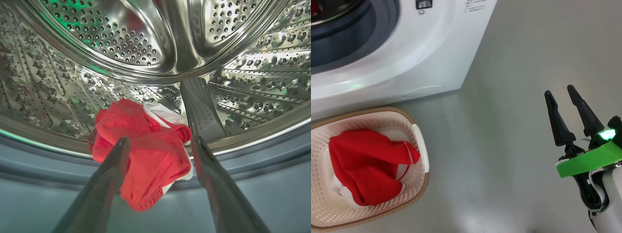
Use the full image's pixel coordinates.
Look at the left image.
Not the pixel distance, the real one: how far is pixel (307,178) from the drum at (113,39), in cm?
38.6
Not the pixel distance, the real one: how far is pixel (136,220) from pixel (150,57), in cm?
33.8
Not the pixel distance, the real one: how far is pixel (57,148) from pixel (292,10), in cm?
40.1
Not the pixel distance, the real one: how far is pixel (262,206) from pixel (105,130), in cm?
14.4
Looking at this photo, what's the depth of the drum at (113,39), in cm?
35.0
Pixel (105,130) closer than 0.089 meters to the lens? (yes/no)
No
